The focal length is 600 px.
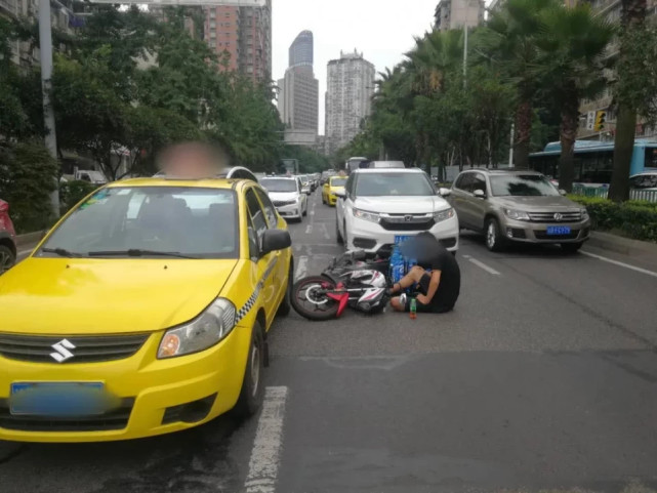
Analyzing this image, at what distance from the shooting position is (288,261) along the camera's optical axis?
668cm

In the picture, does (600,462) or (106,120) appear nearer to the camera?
(600,462)

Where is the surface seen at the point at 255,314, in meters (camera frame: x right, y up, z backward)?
(-0.49, -0.46, -4.11)

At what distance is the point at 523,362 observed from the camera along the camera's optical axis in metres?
5.18

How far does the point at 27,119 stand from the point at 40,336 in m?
14.2

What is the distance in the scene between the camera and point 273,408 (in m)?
4.18

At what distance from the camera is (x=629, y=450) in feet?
11.7

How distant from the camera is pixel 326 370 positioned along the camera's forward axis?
16.4 ft

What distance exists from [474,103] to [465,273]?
1830 centimetres

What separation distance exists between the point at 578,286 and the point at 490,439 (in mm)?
5558

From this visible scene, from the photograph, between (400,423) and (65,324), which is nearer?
(65,324)

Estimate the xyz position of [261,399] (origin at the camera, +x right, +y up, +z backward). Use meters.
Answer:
(-0.47, -1.08, -4.27)

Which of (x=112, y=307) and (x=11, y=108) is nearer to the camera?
(x=112, y=307)

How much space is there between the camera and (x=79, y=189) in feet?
65.2

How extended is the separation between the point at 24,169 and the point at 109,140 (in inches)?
270

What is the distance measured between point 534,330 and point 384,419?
9.28 feet

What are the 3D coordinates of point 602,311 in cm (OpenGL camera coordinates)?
(321, -76, -709)

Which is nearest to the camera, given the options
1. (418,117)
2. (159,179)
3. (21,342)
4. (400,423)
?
(21,342)

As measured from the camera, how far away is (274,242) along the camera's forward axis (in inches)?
187

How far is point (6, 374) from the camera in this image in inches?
123

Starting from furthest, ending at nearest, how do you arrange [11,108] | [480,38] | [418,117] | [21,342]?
[418,117] → [480,38] → [11,108] → [21,342]

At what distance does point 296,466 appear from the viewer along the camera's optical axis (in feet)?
11.0

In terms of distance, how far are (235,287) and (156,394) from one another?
91 cm
